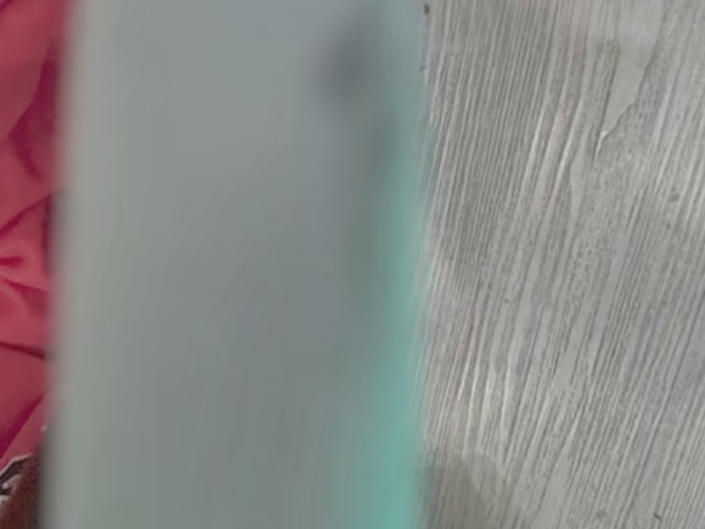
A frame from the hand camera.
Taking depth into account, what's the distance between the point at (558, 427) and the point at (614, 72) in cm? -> About 17.9 centimeters
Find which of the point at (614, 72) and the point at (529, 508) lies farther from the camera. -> The point at (529, 508)
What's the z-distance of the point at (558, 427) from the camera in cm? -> About 40.3 centimeters
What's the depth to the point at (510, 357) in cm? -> About 39.0 centimeters
